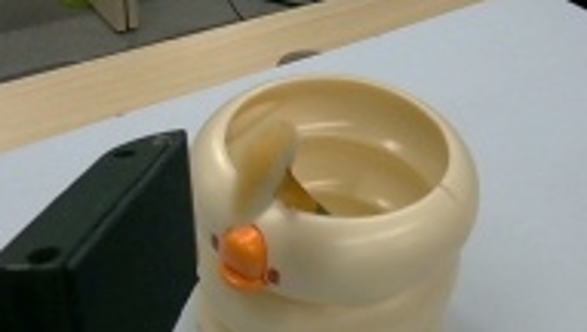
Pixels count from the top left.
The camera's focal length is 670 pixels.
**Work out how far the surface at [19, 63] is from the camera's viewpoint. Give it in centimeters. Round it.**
168 centimeters

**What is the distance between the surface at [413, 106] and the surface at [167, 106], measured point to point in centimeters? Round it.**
20 centimeters

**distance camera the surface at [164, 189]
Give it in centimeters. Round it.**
9 centimeters

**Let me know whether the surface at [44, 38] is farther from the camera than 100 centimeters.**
Yes

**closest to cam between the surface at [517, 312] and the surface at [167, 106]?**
The surface at [517, 312]

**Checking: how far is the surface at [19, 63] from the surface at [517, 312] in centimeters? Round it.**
161 centimeters

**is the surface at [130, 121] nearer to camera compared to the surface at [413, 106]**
No

